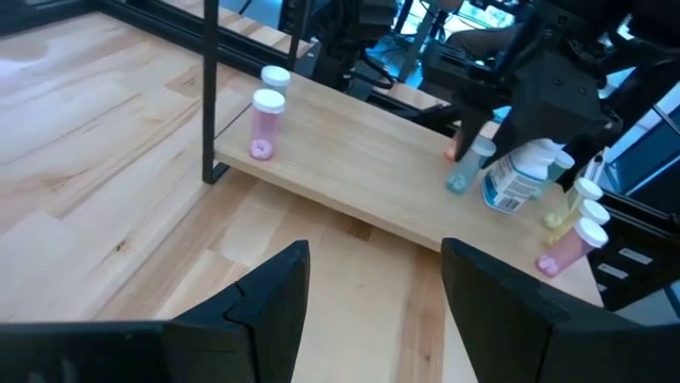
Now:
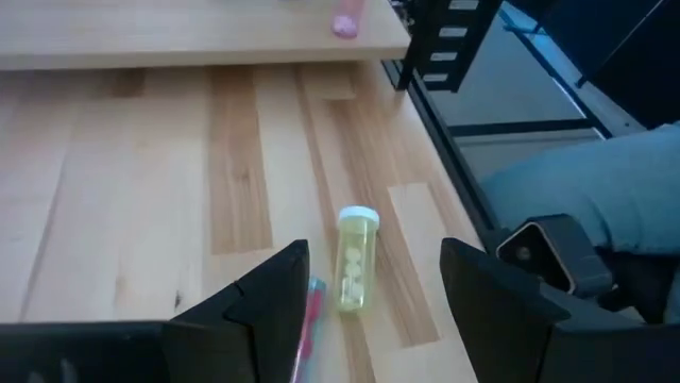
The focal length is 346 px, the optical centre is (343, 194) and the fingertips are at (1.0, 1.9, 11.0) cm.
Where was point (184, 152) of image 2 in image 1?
[384, 308]
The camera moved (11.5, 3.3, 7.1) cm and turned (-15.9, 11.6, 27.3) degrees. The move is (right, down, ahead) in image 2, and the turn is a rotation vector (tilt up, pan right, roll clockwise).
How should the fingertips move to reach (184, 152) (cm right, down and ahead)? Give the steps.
In image 1: (384, 308)
Lens distortion: small
Without the rotation = (384, 308) rotated by (15.9, -11.6, -27.3) degrees = (339, 197)
Parallax in x = 339 - 184 = 155 px
Pixels from centre = 339 - 343 = -4 px
Depth = (focal length × move right - pixels from centre × move ahead) / parallax = (346 × 11.5 - (-4) × 7.1) / 155 = (3979 - (-28.4)) / 155 = 4007.4 / 155 = 25.9 cm
Right of the camera = (x - centre x) × depth / focal length = (184 - 343) × 25.9 / 346 = -11.9 cm
Down from the camera = (y - centre y) × depth / focal length = (152 - 194) × 25.9 / 346 = -3.1 cm
From the fingertips = (right, down, depth) - fingertips = (-11.9, -3.1, 25.9) - (1.0, 1.9, 11.0) = (-12.9, -5.0, 14.9) cm
Would closing now pinch that exact spot? no
